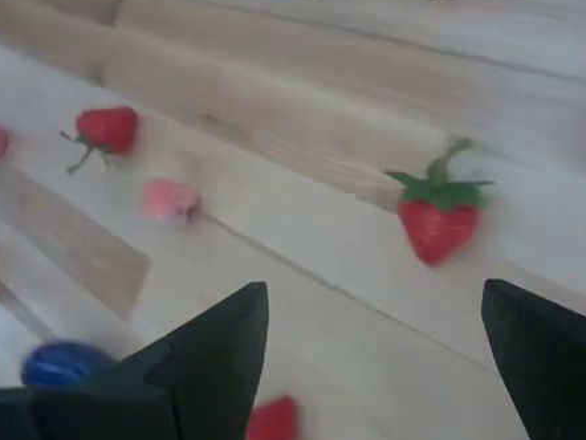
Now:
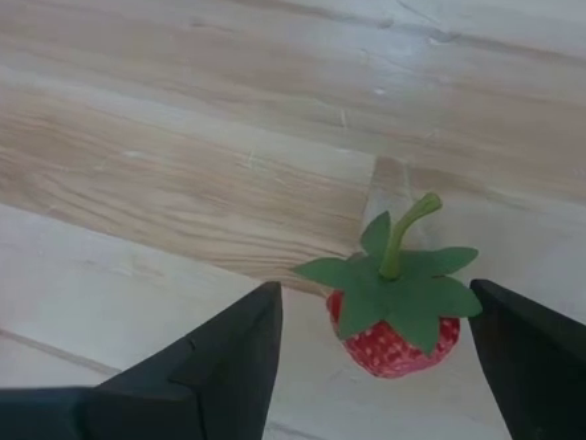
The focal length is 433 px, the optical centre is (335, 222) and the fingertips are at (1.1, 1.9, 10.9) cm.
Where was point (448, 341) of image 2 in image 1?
[467, 224]
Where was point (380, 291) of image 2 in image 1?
[431, 195]
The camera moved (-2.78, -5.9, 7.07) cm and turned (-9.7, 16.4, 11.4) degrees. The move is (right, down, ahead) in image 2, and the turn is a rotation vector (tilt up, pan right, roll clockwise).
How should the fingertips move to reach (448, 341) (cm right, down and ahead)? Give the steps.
Same point in image 1: (467, 224)
Lens distortion: small
With the camera's turn undone = (467, 224) rotated by (9.7, -16.4, -11.4) degrees = (331, 138)
Parallax in y = 138 − 341 = -203 px
Pixels from centre = 138 − 222 = -84 px
Depth = (focal length × move down − pixels from centre × move ahead) / parallax = (433 × (-5.9) − (-84) × 7.07) / (-203) = (-2554.7 − (-593.88)) / (-203) = -1960.82 / (-203) = 9.7 cm
Right of the camera = (x − centre x) × depth / focal length = (448 − 335) × 9.7 / 433 = 2.5 cm
Down from the camera = (y − centre y) × depth / focal length = (341 − 222) × 9.7 / 433 = 2.7 cm
From the fingertips = (right, down, depth) − fingertips = (2.5, 2.7, 9.7) − (1.1, 1.9, 10.9) = (1.4, 0.8, -1.2) cm
Between the fingers? yes
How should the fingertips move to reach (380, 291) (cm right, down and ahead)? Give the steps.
Same point in image 1: (431, 195)
Lens distortion: small
With the camera's turn undone = (431, 195) rotated by (9.7, -16.4, -11.4) degrees = (292, 115)
Parallax in y = 115 − 291 = -176 px
Pixels from centre = 115 − 222 = -107 px
Depth = (focal length × move down − pixels from centre × move ahead) / parallax = (433 × (-5.9) − (-107) × 7.07) / (-176) = (-2554.7 − (-756.49)) / (-176) = -1798.21 / (-176) = 10.2 cm
Right of the camera = (x − centre x) × depth / focal length = (380 − 335) × 10.2 / 433 = 1.1 cm
Down from the camera = (y − centre y) × depth / focal length = (291 − 222) × 10.2 / 433 = 1.6 cm
From the fingertips = (right, down, depth) − fingertips = (1.1, 1.6, 10.2) − (1.1, 1.9, 10.9) = (0.0, -0.3, -0.7) cm
Between the fingers? yes
